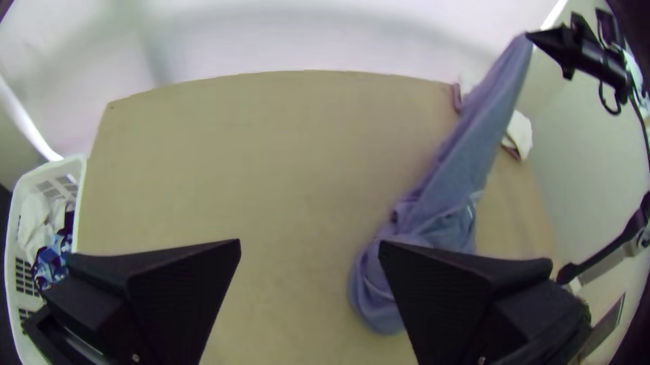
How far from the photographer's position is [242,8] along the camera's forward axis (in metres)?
0.37

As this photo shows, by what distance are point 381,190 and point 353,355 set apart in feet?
0.88

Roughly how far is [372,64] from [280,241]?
562 millimetres

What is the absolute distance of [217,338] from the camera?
24.8 centimetres

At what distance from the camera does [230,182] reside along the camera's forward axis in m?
0.35

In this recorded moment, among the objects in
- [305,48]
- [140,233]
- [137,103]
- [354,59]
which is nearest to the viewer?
[140,233]

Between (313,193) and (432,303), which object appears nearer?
(432,303)

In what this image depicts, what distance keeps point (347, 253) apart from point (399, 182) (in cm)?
16.2

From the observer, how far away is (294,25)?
44.2 centimetres

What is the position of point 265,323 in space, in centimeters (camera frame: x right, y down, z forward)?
(-5.7, 18.2, 26.9)

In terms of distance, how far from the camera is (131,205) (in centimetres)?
30.2

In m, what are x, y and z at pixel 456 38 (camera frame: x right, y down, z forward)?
(0.473, -0.476, 0.520)

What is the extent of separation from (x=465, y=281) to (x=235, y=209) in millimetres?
319

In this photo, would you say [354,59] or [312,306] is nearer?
[312,306]

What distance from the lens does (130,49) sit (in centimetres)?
34.0

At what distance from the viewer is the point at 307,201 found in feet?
1.16

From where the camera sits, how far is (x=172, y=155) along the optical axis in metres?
0.35

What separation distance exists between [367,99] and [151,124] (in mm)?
454

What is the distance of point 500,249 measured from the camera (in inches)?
14.56

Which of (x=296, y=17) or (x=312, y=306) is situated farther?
(x=296, y=17)

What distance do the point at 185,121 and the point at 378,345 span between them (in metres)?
0.50

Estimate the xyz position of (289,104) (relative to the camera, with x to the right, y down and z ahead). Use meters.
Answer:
(-0.037, -0.161, 0.434)

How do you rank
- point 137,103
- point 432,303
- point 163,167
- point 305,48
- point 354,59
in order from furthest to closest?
point 354,59, point 305,48, point 137,103, point 163,167, point 432,303
